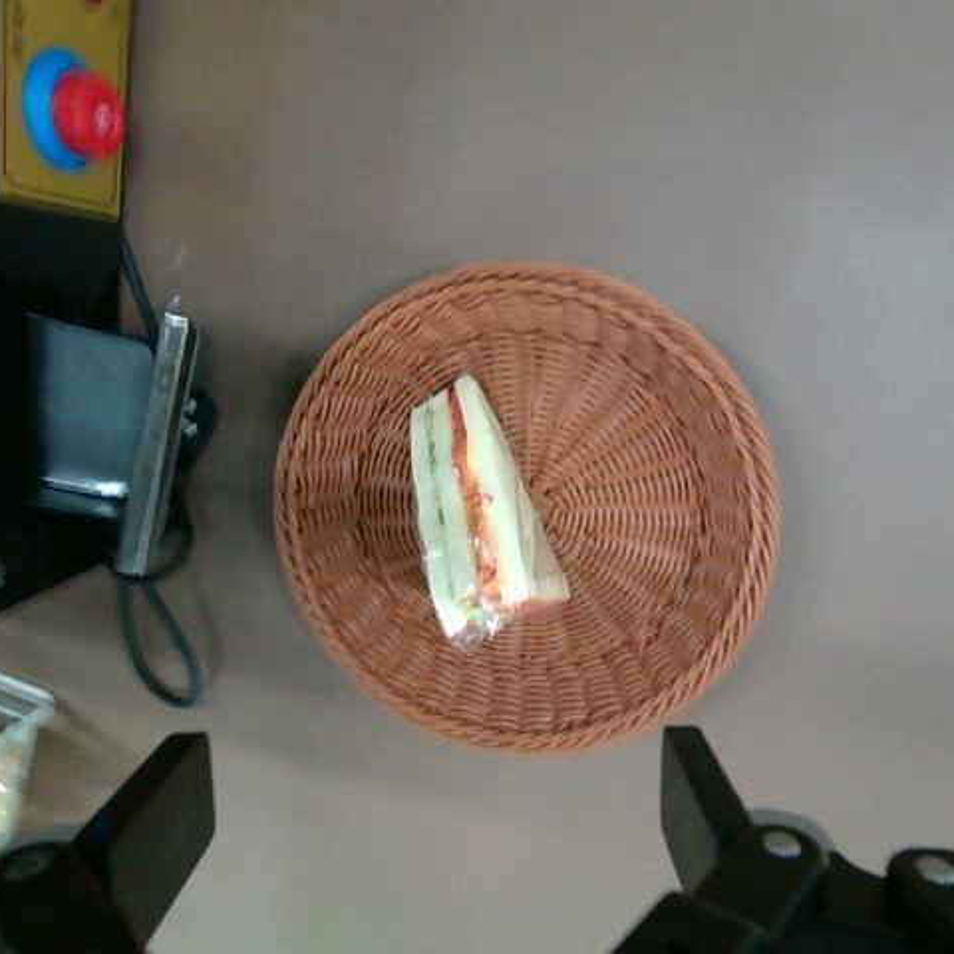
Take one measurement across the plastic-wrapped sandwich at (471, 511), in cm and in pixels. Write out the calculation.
Physical size ≈ 6.2 cm
Opposite edges: (421, 533), (525, 488)
Apparent size = sqrt((525 - 421)^2 + (533 - 488)^2) = 113 px
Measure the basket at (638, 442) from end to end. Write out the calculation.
Physical size ≈ 29.1 cm
Opposite edges: (275, 508), (778, 508)
Apparent size = 778 - 275 = 503 px
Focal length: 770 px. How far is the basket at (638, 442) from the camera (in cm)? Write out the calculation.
Depth = focal length * physical size / apparent size = 770 * 29.1 / 503 = 44.5 cm
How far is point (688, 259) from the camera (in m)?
0.453
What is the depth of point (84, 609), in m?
0.550
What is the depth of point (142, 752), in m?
0.573
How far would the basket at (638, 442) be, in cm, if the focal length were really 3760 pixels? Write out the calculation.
Depth = focal length * physical size / apparent size = 3760 * 29.1 / 503 = 217.5 cm
